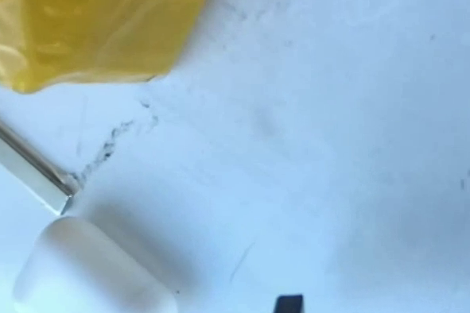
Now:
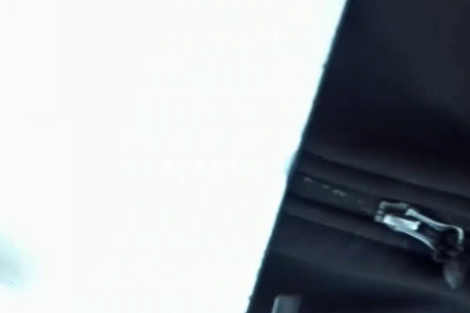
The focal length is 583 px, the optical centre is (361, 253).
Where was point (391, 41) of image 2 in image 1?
out of view
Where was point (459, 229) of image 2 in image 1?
out of view
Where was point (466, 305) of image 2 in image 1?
out of view
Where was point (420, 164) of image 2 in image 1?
out of view
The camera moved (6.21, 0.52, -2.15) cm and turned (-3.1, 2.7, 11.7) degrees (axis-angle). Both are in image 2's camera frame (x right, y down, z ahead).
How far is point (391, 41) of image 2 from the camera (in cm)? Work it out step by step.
In image 1: out of view, so can't triangulate
Depth by eye ~ 17.1 cm
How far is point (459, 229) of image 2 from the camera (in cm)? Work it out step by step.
In image 1: out of view, so can't triangulate
Depth by eye ~ 19.1 cm
